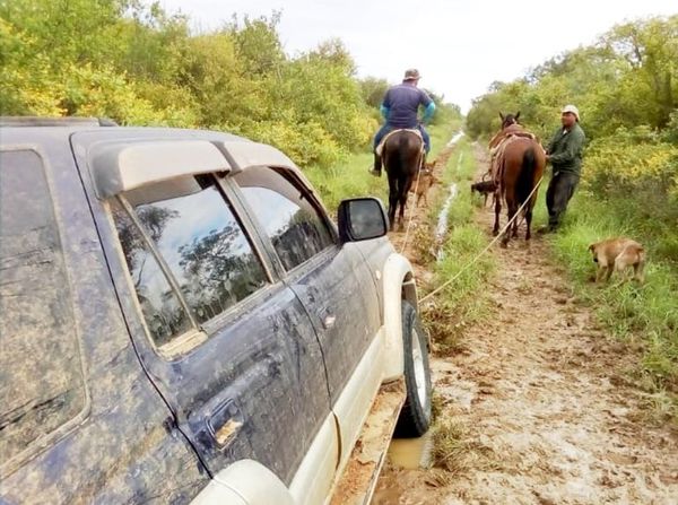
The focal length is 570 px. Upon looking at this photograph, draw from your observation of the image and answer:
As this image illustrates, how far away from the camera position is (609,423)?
392 cm

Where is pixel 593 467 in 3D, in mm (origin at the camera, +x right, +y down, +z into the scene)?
(1518, 1279, 3412)

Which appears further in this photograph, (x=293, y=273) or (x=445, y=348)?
(x=445, y=348)

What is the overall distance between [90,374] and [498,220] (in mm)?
10185

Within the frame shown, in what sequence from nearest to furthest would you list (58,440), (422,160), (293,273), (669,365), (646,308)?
(58,440) → (293,273) → (669,365) → (646,308) → (422,160)

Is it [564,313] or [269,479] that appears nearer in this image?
[269,479]

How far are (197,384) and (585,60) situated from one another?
1170 inches

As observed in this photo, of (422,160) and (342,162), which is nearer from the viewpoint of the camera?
(422,160)

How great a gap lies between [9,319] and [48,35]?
13.9m

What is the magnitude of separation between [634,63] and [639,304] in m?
11.7

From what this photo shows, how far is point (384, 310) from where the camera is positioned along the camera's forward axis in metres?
3.20

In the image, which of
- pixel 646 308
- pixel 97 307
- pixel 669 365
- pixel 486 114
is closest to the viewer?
pixel 97 307

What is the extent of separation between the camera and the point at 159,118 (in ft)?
40.3

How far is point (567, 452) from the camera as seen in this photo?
140 inches

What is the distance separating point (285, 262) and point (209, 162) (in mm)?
572

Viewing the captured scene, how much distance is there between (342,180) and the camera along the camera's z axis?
43.7ft

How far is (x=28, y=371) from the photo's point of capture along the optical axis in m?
0.98

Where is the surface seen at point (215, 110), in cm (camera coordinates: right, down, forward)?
(-369, -425, 1709)

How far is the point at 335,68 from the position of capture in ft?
80.3

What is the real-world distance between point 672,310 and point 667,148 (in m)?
4.95

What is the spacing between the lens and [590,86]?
20375 millimetres

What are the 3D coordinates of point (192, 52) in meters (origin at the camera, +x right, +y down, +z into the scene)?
(-4.50, -6.15, 17.61)

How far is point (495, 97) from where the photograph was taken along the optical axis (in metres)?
46.0
